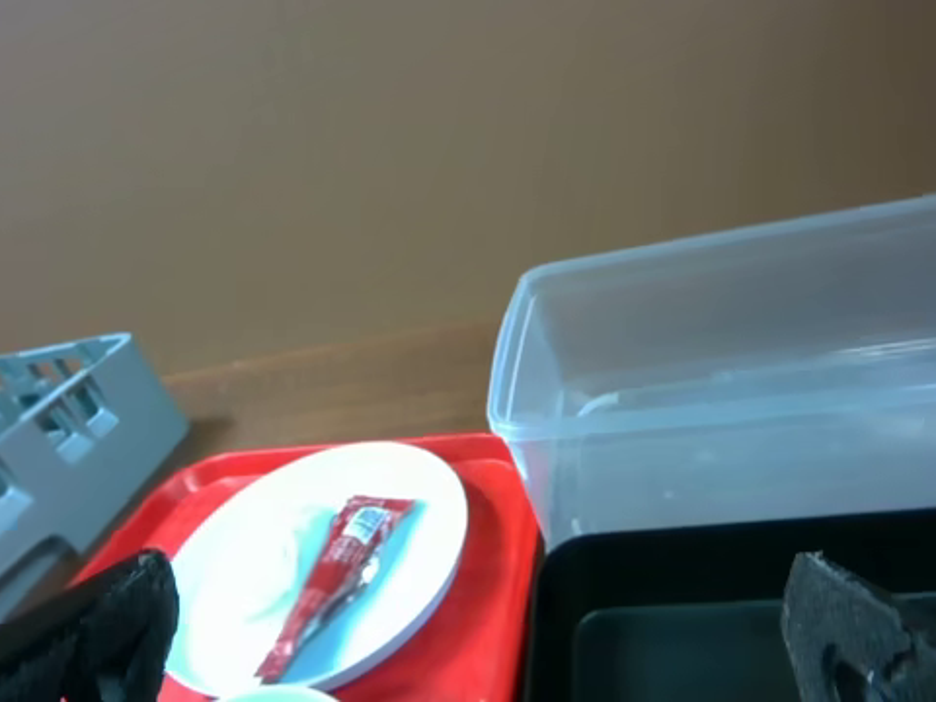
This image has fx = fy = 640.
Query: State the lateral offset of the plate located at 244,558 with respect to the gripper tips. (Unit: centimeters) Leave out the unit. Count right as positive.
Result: -14.8
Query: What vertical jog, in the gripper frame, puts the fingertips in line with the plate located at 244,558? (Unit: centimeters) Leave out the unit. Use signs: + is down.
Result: 21.1
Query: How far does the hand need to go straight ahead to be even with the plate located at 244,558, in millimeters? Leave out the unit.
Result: 231
